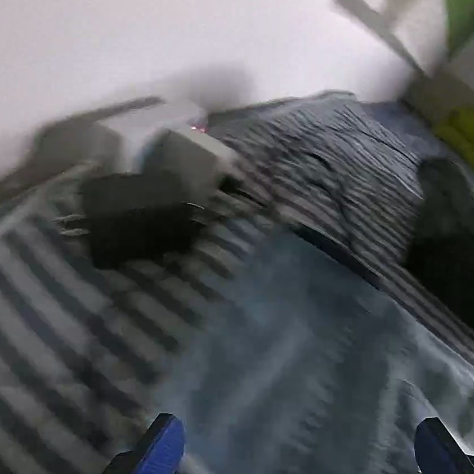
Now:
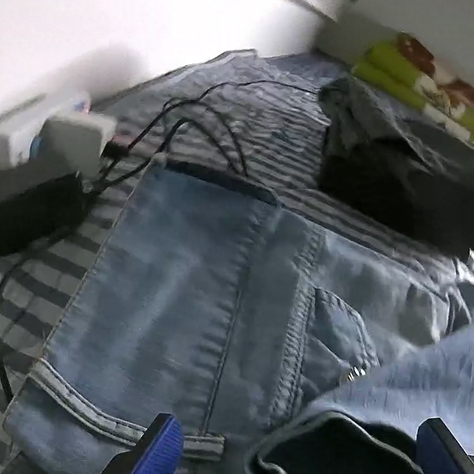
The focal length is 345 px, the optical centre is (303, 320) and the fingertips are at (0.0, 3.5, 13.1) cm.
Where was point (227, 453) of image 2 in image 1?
out of view
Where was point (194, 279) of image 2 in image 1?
[304, 353]
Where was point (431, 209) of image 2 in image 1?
out of view
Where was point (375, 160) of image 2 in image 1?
[465, 255]
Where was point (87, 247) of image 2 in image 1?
[198, 290]
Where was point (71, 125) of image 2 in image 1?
[188, 145]
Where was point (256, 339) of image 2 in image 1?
[349, 422]
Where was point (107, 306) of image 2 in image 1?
[219, 363]
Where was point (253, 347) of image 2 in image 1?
[346, 429]
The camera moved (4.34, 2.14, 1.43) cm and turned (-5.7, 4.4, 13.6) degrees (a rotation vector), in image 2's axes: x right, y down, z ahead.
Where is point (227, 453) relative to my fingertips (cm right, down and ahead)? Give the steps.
Match in image 1: out of view, so can't triangulate
Depth by eye ≈ 12.9 cm
Right of the camera ≈ -3.1 cm
Down from the camera ≈ 5.3 cm
Offset = (right, down, depth) - fingertips = (-3.1, 5.3, 12.9) - (0.0, 3.5, 13.1) = (-3.1, 1.8, -0.2) cm
Between the fingers? maybe
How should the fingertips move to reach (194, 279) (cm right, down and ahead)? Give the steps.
Match in image 1: (304, 353)
Lens distortion: small
Corrected for the turn = (304, 353) rotated by (5.7, -4.4, -13.6) degrees = (281, 321)
Disparity in x = 281 - 194 = 87 px
Pixels from centre = 281 - 303 = -22 px
Depth = (focal length * move right - pixels from centre * move ahead) / disparity = (345 * 4.34 - (-22) * 1.43) / 87 = (1497.3 - (-31.46)) / 87 = 1528.76 / 87 = 17.6 cm
Right of the camera ≈ -5.8 cm
Down from the camera ≈ -2.2 cm
Offset = (right, down, depth) - fingertips = (-5.8, -2.2, 17.6) - (0.0, 3.5, 13.1) = (-5.8, -5.7, 4.5) cm
Between the fingers? no
